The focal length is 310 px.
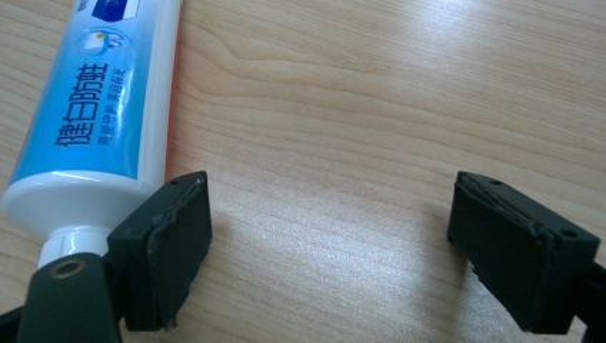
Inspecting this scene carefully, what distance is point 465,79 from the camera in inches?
5.47

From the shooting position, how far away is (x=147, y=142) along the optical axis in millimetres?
91

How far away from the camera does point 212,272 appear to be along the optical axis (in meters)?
0.10

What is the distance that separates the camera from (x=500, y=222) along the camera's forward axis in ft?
0.23

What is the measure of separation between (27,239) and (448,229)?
0.470 feet

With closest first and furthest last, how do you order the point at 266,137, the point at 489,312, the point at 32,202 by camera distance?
the point at 32,202 < the point at 489,312 < the point at 266,137

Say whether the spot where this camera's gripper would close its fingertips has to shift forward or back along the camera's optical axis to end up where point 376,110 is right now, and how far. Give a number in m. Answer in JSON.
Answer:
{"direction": "forward", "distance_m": 0.019}

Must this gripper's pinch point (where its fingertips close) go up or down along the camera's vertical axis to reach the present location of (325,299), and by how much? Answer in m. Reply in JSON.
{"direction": "down", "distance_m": 0.033}

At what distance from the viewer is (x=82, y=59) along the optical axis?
0.316ft

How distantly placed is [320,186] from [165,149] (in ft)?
0.18

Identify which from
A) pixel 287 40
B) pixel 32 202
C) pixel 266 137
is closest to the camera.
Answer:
pixel 32 202

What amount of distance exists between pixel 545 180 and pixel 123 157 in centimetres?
14.2

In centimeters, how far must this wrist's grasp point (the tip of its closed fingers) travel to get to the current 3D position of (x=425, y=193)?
3.6

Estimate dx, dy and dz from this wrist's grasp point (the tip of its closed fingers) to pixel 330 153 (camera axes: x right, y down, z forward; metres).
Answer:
(0.002, -0.013, 0.009)

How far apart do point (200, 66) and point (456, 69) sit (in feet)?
0.39

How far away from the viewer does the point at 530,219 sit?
63 mm

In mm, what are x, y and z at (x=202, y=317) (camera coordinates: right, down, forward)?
(-31, 45, 94)

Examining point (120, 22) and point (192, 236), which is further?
point (120, 22)

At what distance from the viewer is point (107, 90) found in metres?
0.09

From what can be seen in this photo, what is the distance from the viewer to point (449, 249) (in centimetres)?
10.4

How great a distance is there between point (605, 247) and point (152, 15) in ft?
0.60

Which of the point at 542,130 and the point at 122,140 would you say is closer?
the point at 122,140

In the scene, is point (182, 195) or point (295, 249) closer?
point (182, 195)

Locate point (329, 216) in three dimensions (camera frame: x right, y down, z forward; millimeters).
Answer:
(9, 16, 109)

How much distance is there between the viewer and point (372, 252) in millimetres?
103

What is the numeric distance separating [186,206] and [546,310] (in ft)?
0.26

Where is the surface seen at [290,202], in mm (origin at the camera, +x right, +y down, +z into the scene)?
(-4, 11, 112)
